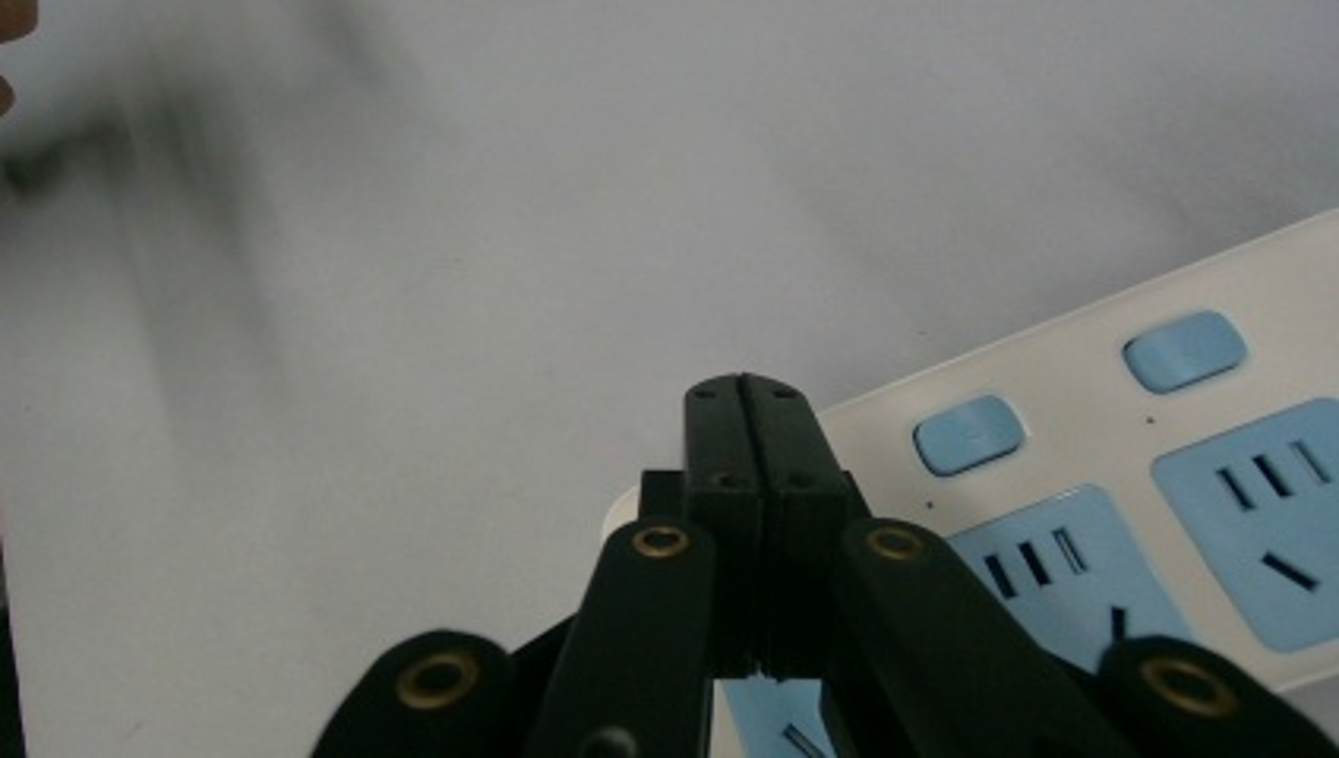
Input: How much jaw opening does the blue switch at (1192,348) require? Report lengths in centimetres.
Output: about 1.1 cm
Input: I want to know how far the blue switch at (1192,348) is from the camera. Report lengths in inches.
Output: about 4.9 in
